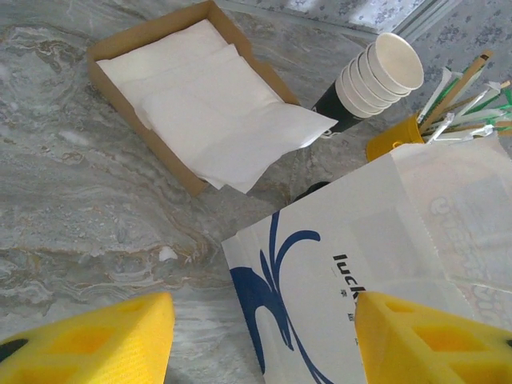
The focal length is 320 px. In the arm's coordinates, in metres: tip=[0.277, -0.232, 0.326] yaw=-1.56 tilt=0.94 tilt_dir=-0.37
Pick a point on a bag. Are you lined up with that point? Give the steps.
Bag: at (413, 227)
Spot straight below the gripper: (138, 319)
Gap right in the picture ≈ 0.095 m
Gap up in the picture ≈ 0.044 m
Picture right, in the arm's axes = (cos(yaw), sin(yaw)) = (cos(-1.56), sin(-1.56)) = (0.011, -1.000)
Picture up, in the arm's axes = (-sin(yaw), cos(yaw)) = (1.000, 0.011)
Move = gap right × picture right + gap up × picture up = 0.095 × (0.011, -1.000) + 0.044 × (1.000, 0.011) = (0.045, -0.095) m
New position = tip + move = (0.277, -0.232) + (0.045, -0.095) = (0.322, -0.327) m
Distance to move = √(0.045² + (-0.095)²) = 0.105 m
Lined up (within 0.02 m)? 0.105 ≥ 0.02, so no
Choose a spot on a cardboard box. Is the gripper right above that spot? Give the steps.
Cardboard box: at (145, 34)
Spot straight below the gripper: (138, 319)
Gap right in the picture ≈ -0.051 m (measured parallel to the ground, though from here the point appears right of the landing spot)
Gap up in the picture ≈ 0.358 m
Picture right, in the arm's axes = (cos(yaw), sin(yaw)) = (cos(-1.56), sin(-1.56)) = (0.011, -1.000)
Picture up, in the arm's axes = (-sin(yaw), cos(yaw)) = (1.000, 0.011)
Move = gap right × picture right + gap up × picture up = -0.051 × (0.011, -1.000) + 0.358 × (1.000, 0.011) = (0.357, 0.055) m
New position = tip + move = (0.277, -0.232) + (0.357, 0.055) = (0.634, -0.177) m
Distance to move = √(0.357² + 0.055²) = 0.361 m
Lined up (within 0.02 m)? 0.361 ≥ 0.02, so no
